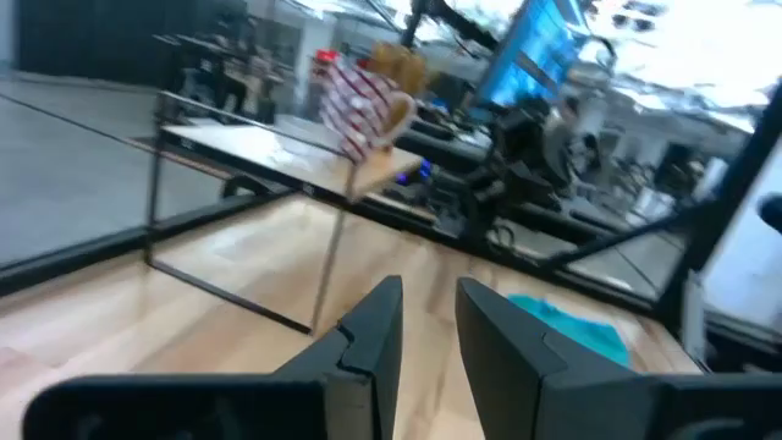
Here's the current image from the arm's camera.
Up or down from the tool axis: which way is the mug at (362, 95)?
It's up in the gripper's frame.
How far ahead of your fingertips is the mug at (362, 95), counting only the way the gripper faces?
Close to 39.8 centimeters.
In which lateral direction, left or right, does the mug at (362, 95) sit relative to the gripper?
The mug at (362, 95)? left.
